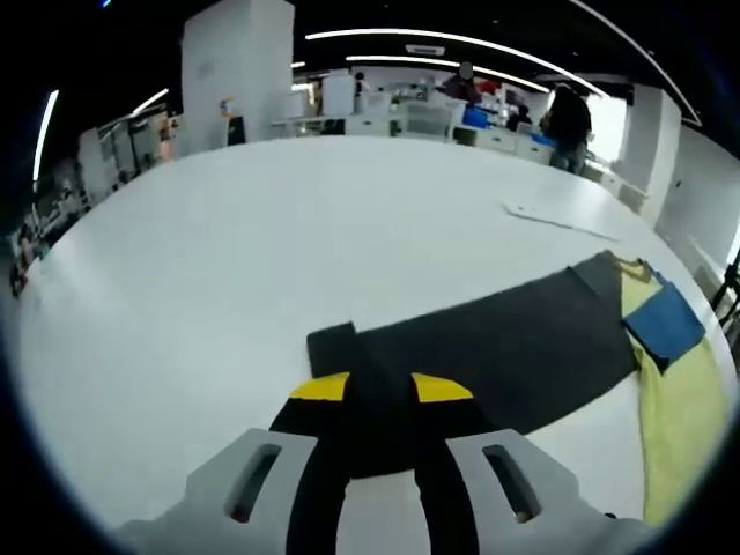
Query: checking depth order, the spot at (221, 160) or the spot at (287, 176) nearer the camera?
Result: spot at (287, 176)
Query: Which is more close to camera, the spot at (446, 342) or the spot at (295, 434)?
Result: spot at (295, 434)
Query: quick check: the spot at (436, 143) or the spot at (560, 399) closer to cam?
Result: spot at (560, 399)
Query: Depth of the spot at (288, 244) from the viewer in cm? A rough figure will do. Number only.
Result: 25
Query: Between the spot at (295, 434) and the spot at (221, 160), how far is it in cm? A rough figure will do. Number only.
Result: 93
